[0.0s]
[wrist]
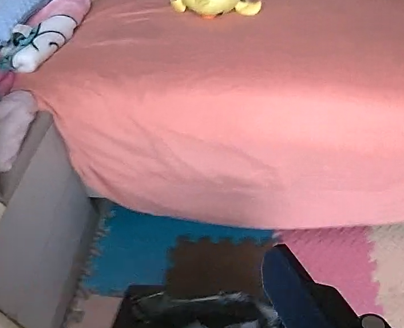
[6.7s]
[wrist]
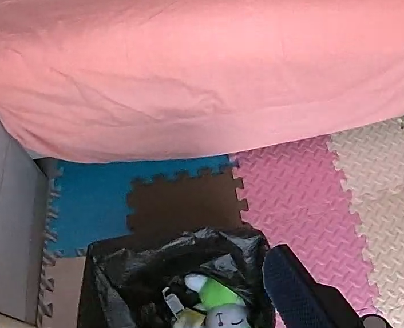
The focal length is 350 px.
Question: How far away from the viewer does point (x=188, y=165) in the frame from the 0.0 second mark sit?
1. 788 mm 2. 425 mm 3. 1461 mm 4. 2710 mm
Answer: 1

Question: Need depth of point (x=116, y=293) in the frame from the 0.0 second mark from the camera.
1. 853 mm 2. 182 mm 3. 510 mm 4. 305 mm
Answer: 1

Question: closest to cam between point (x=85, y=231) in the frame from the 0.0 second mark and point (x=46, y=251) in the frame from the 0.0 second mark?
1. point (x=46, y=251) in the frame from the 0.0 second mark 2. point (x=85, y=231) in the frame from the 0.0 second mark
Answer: 1

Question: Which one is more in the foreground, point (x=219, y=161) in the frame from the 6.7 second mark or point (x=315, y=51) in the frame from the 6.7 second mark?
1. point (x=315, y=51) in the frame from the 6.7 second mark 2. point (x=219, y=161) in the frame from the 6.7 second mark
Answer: 1

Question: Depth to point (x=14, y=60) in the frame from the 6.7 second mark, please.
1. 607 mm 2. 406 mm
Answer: 1

